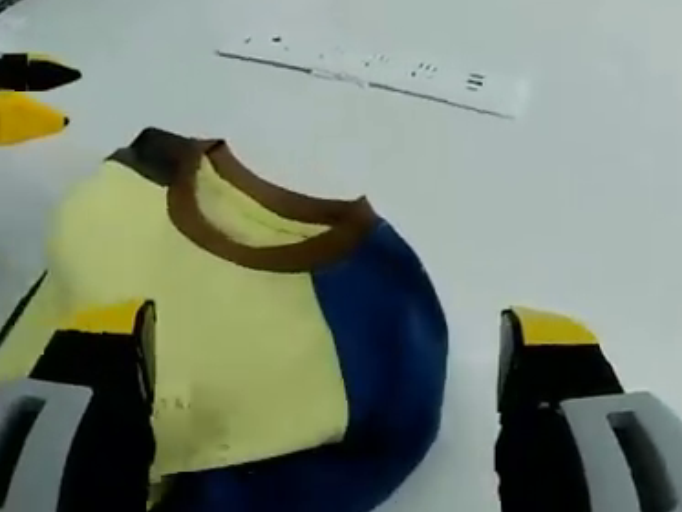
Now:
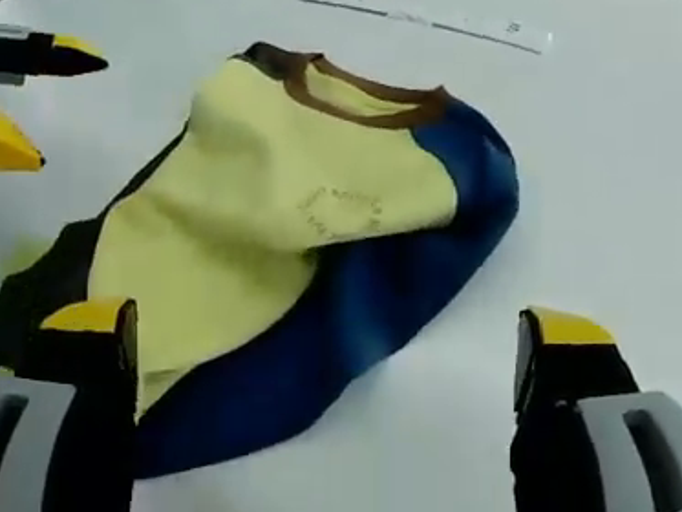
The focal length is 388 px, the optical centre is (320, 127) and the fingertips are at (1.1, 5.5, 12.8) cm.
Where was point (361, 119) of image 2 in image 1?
[247, 256]
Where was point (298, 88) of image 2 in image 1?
[183, 200]
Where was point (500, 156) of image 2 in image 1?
[425, 333]
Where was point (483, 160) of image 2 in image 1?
[399, 340]
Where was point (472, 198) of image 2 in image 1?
[373, 410]
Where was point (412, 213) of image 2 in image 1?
[279, 434]
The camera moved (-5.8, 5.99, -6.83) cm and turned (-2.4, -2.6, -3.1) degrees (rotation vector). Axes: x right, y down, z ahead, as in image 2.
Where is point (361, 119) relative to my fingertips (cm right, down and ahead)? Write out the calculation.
Same point in image 1: (247, 256)
Lens distortion: small
Corrected for the turn = (247, 256) rotated by (2.4, 2.6, 3.1) degrees = (260, 234)
Parallax in y = 234 - 119 = 115 px
Pixels from centre = 234 - 127 = 107 px
Depth = (focal length × move down - pixels from centre × move ahead) / parallax = (388 × 5.99 - 107 × (-6.83)) / 115 = (2324.12 - (-730.81)) / 115 = 3054.93 / 115 = 26.6 cm
Right of the camera = (x - centre x) × depth / focal length = (361 - 320) × 26.6 / 388 = 2.8 cm
Down from the camera = (y - centre y) × depth / focal length = (119 - 127) × 26.6 / 388 = -0.5 cm
From the fingertips = (right, down, depth) - fingertips = (2.8, -0.5, 26.6) - (1.1, 5.5, 12.8) = (1.7, -6.0, 13.8) cm
Between the fingers? no
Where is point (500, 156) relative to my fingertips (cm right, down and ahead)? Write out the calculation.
Same point in image 1: (425, 333)
Lens distortion: too large to triangulate
Depth ≈ 19.9 cm
Right of the camera ≈ 10.0 cm
Down from the camera ≈ 1.6 cm
From the fingertips = (right, down, depth) - fingertips = (10.0, 1.6, 19.9) - (1.1, 5.5, 12.8) = (8.9, -3.9, 7.1) cm
Between the fingers? no
